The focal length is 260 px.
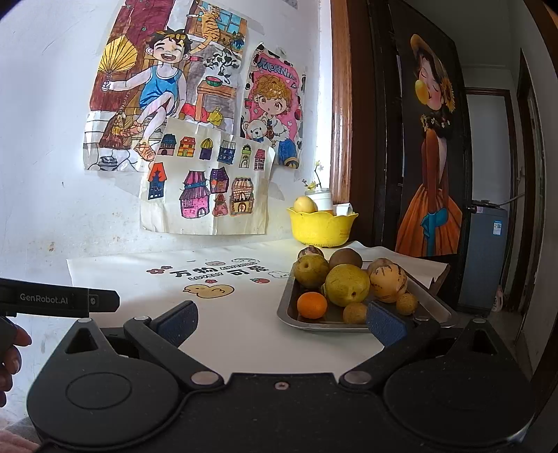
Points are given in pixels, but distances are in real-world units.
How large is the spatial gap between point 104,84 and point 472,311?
2.33 meters

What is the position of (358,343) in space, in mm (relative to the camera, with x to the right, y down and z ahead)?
(73, 98, 228)

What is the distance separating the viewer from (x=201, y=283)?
1.228ft

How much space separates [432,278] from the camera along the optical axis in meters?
0.42

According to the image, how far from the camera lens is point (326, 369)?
18.7 cm

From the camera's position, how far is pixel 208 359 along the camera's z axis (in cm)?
19.1

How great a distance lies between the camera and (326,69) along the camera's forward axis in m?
0.81

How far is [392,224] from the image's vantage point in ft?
3.32

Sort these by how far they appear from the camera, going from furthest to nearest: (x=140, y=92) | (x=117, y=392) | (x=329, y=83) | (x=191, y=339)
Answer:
1. (x=329, y=83)
2. (x=140, y=92)
3. (x=191, y=339)
4. (x=117, y=392)

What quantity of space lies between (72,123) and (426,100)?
1394mm

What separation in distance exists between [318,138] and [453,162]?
0.86m

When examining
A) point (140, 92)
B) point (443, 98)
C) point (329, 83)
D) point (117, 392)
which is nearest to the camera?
point (117, 392)

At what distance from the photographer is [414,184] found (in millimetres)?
1036

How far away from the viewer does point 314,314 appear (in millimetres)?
270

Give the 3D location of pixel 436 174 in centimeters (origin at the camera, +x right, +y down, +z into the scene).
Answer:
(75.6, -32.1, 109.2)

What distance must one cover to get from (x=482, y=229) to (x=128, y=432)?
2035mm

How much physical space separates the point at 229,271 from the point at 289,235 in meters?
0.41

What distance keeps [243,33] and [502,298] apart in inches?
97.89

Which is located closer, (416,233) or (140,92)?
(140,92)

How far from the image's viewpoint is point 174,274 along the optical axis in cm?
39.8

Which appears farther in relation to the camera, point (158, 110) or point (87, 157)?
point (158, 110)

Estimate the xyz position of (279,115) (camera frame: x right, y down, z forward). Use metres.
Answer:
(-0.006, -0.380, 0.739)

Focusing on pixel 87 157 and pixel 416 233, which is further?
pixel 416 233
